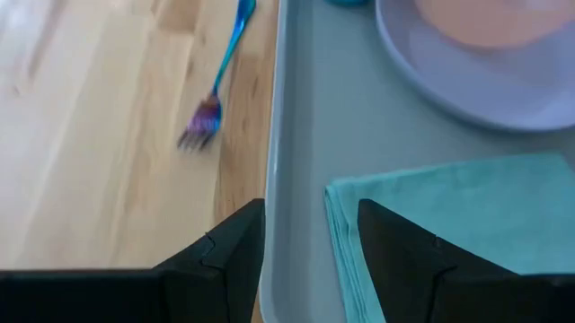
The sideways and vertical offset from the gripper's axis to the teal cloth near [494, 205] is 17.0cm right and 6.5cm down.
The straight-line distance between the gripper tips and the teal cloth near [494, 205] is 22.5cm.
